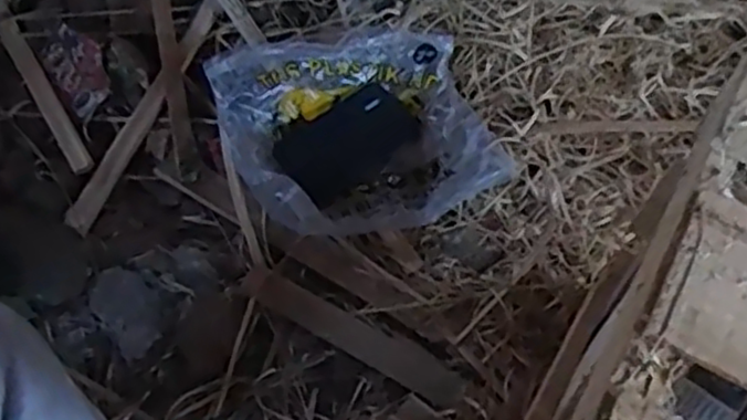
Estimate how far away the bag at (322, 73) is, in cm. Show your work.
Edge pixels: (232, 160), (513, 160)
Real span: about 29.2 cm
Span in pixels = 513 - 232 = 281 px
Focal length: about 770 px
Distance from the camera = focal length * real span / span in pixels = 770 * 29.2 / 281 = 80.0 cm
